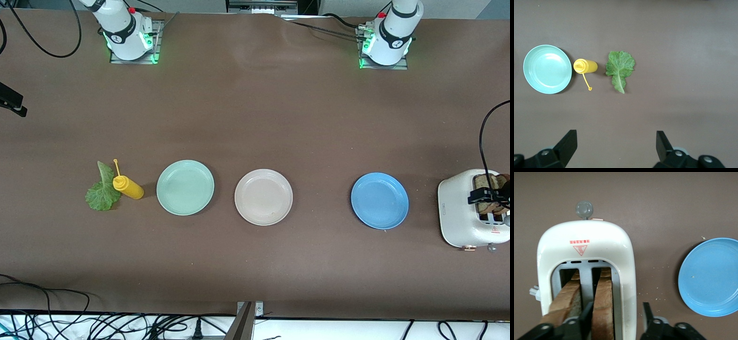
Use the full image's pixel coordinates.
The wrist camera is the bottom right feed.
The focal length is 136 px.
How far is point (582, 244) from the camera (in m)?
0.164
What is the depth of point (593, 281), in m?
0.180
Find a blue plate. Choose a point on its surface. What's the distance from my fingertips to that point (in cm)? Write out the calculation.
Where the fingertips would meet: at (618, 308), depth ≈ 16.4 cm
Blue plate: at (710, 277), depth ≈ 34.4 cm
Forward = object depth − fingertip depth = 34.4 − 16.4 = 18.0 cm
Right of the fingertips ≈ 22.2 cm
Down from the fingertips ≈ -1.2 cm
Distance = √(forward² + right² + down²) = √(18.0² + 22.2² + (-1.2)²) = 28.6 cm
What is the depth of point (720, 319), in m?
0.369
